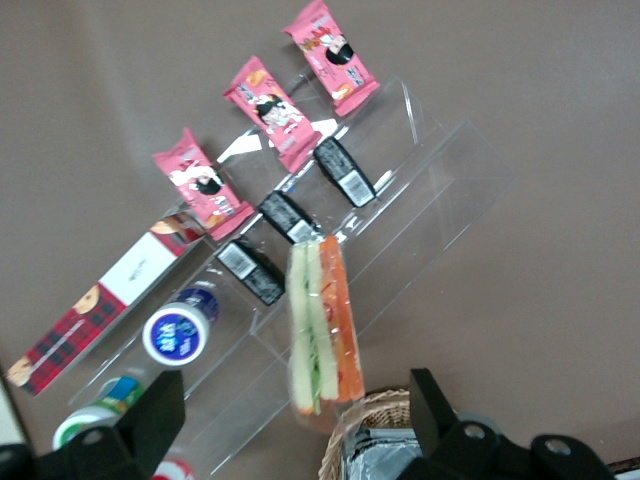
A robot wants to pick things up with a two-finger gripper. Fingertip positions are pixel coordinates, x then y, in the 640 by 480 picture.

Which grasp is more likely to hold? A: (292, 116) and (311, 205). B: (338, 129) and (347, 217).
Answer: B

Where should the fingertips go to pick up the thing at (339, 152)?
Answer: [[322, 190], [362, 159]]

